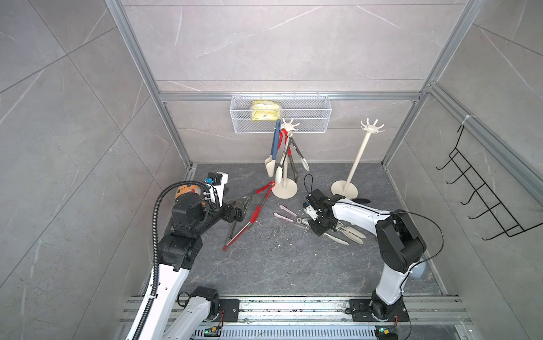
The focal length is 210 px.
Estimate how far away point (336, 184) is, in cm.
113.1
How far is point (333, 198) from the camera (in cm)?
70.8
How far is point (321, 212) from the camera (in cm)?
71.4
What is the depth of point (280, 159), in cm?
84.5
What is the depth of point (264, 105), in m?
0.88
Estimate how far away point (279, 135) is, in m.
0.81
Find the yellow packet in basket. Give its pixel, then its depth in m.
(262, 110), 0.888 m
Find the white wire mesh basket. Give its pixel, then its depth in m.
(260, 113), 0.875 m
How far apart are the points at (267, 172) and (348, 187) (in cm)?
44.4
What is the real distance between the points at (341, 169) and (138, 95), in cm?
104.9
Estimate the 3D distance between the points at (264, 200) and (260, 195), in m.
0.06
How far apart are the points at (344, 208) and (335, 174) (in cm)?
57.7
